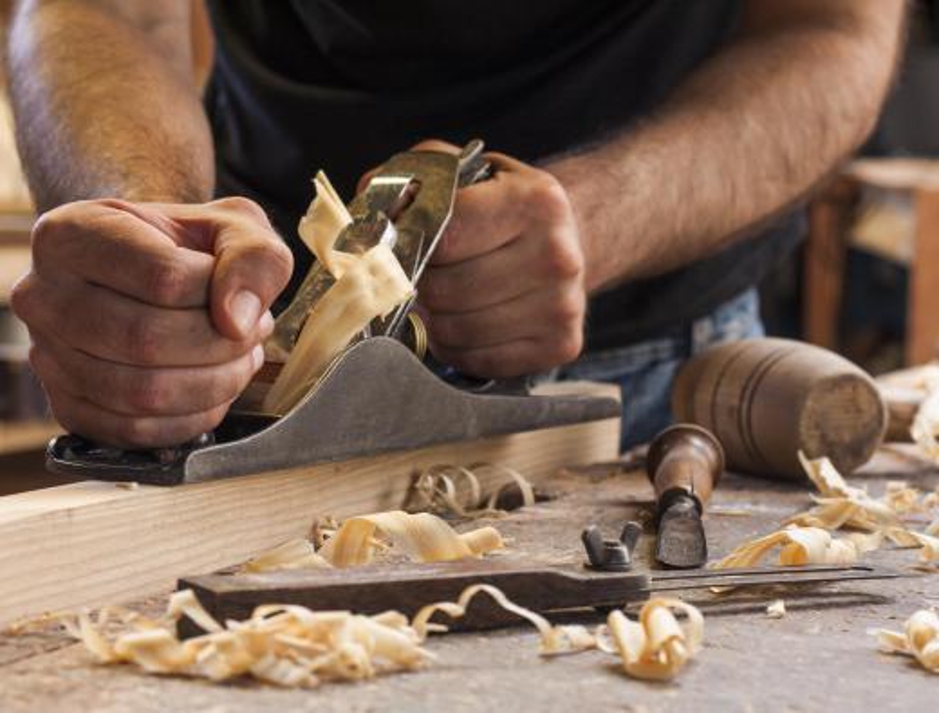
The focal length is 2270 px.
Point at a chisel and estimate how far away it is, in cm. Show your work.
Position in the image: (683, 491)
Edge pixels: (679, 567), (687, 425)
Span in the image = √((687 − 679)² + (567 − 425)²) = 142 px
Real span ≈ 5.8 cm
Distance = focal length × real span / span in the image = 2270 × 5.8 / 142 = 92.7 cm
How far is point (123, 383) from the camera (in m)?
0.834
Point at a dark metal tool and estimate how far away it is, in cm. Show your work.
Position in the image: (483, 571)
Edge pixels: (179, 587), (894, 576)
Span in the image = √((894 − 179)² + (587 − 576)²) = 715 px
Real span ≈ 23.6 cm
Distance = focal length × real span / span in the image = 2270 × 23.6 / 715 = 74.9 cm
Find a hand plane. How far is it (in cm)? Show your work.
Position in the image: (362, 374)
Edge pixels: (80, 477), (486, 174)
Span in the image = √((486 − 80)² + (477 − 174)²) = 507 px
Real span ≈ 20.8 cm
Distance = focal length × real span / span in the image = 2270 × 20.8 / 507 = 93.1 cm
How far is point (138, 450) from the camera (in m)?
0.846
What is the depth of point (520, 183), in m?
0.997
